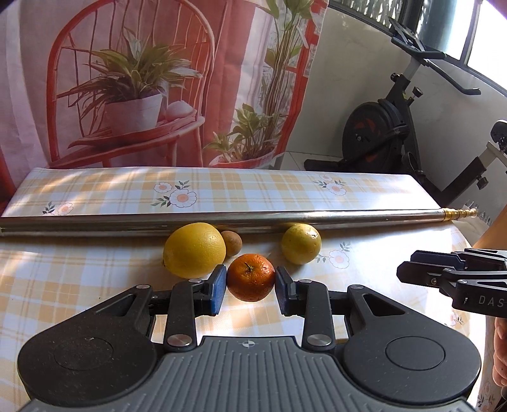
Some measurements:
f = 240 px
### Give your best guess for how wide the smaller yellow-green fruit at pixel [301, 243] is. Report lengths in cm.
About 4.8 cm across.

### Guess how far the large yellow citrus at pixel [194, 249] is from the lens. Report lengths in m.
That's 0.212 m.

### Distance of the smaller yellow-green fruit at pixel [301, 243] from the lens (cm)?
The depth is 25.6 cm.

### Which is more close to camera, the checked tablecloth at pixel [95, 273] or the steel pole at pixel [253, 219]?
Pretty sure it's the checked tablecloth.

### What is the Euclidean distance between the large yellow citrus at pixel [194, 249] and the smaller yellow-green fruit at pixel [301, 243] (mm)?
They're about 116 mm apart.

